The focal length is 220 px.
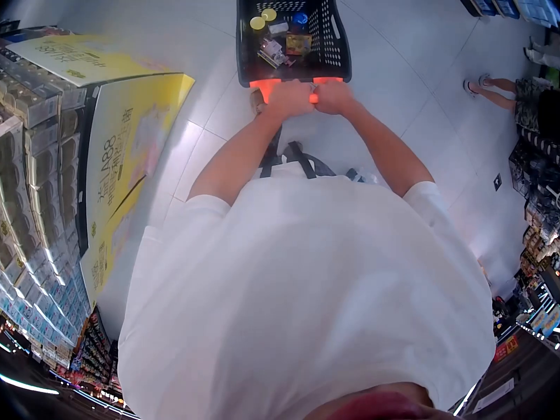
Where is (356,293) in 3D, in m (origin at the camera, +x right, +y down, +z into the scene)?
(0.071, 0.079, 0.183)

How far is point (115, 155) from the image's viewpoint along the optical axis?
72.5 centimetres

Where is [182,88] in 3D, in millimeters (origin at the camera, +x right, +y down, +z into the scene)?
(-594, -729, 1064)

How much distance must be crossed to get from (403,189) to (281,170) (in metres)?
0.299

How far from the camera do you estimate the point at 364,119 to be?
396mm

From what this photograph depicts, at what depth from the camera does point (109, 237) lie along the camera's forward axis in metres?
1.071

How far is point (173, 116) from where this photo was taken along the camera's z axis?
1150 millimetres

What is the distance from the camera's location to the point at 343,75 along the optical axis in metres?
0.625

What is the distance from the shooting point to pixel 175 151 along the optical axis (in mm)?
1328

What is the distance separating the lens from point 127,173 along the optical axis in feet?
3.228

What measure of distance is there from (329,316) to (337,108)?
42.1cm

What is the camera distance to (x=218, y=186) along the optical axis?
30.6 cm

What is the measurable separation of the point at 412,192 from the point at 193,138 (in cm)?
134.1

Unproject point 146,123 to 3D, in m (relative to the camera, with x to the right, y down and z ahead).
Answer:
(-0.739, -0.464, 0.962)

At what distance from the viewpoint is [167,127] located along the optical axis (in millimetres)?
1178
